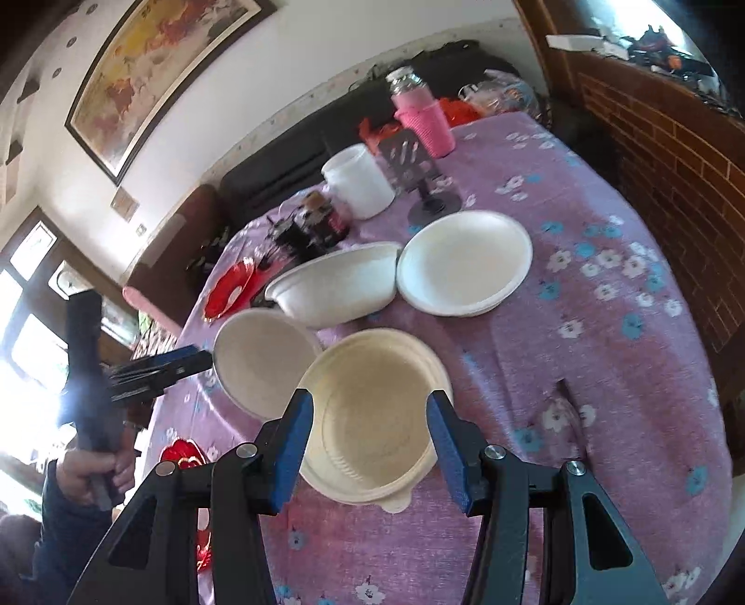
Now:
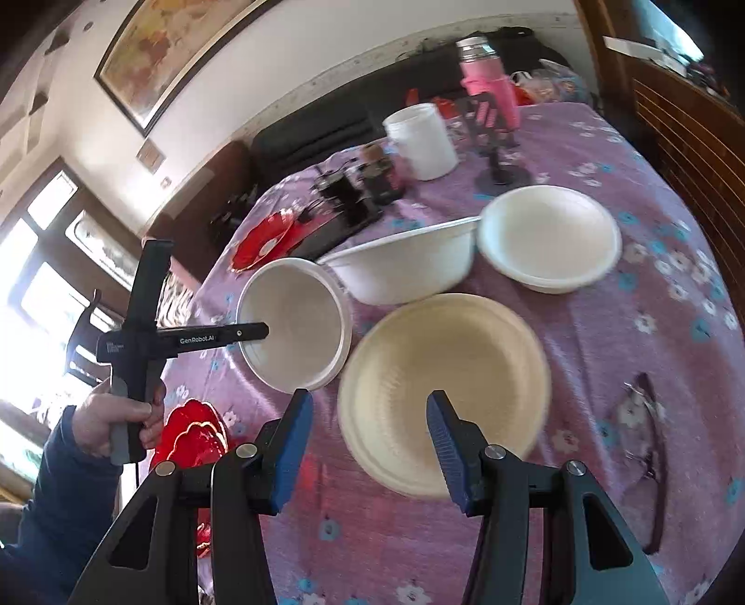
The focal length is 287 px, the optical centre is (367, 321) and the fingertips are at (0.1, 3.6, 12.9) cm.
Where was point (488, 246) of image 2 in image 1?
[404, 282]
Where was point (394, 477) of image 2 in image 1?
[343, 492]
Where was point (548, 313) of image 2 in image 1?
[467, 335]
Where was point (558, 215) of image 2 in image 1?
[473, 240]
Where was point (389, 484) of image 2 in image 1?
[340, 499]
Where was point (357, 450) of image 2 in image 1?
[306, 473]
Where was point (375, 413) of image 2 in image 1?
[321, 439]
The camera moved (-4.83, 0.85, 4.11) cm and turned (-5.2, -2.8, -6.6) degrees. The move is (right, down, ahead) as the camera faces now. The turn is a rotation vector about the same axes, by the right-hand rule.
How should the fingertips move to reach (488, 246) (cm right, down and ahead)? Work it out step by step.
Same point in image 1: (404, 282)
Lens distortion: too large to triangulate
Estimated depth ≈ 22.2 cm
Right of the camera ≈ 10.3 cm
Down from the camera ≈ -6.4 cm
Offset = (right, down, depth) − fingertips = (10.3, -6.4, 22.2) − (0.1, 3.6, 12.9) = (10.2, -10.0, 9.3) cm
Would the fingertips close on that exact spot? no
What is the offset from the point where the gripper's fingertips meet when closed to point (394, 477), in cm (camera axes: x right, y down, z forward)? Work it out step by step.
Same point in image 1: (343, 492)
Lens distortion: too large to triangulate
Estimated depth ≈ 16.0 cm
Right of the camera ≈ 1.7 cm
Down from the camera ≈ 9.7 cm
Offset = (right, down, depth) − fingertips = (1.7, 9.7, 16.0) − (0.1, 3.6, 12.9) = (1.6, 6.1, 3.1) cm
Would the fingertips close on that exact spot? no
